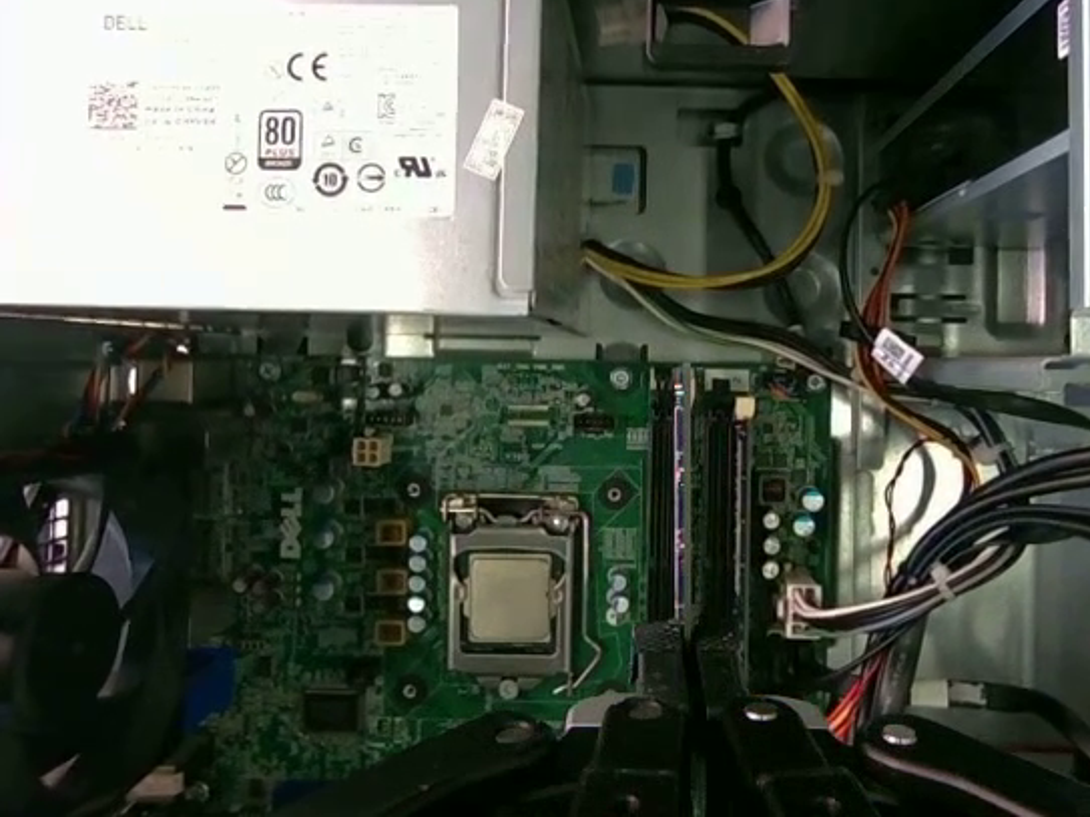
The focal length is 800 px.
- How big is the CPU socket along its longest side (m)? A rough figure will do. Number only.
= 0.07
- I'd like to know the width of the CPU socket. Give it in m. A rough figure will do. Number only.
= 0.04
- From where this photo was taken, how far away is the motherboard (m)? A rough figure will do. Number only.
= 0.30
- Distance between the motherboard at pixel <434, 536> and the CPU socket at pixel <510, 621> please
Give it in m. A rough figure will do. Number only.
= 0.04
